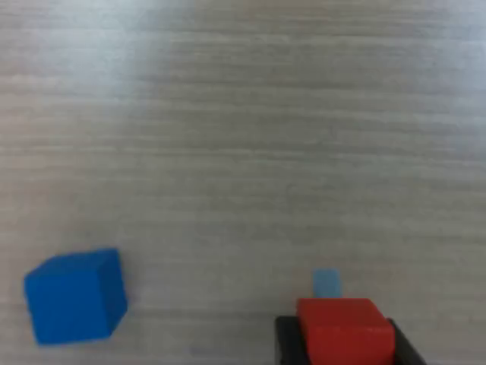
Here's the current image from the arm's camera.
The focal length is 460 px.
Q: After the blue cube at (74, 292) and the red cube at (346, 331) trade places, the blue cube at (74, 292) ends up on which side of where it started in the image, right or left?
(1) left
(2) right
A: 2
Q: Starting above the red cube at (346, 331), does the gripper need to move right in the image to reach the blue cube at (74, 292)?
(1) yes
(2) no
A: 2
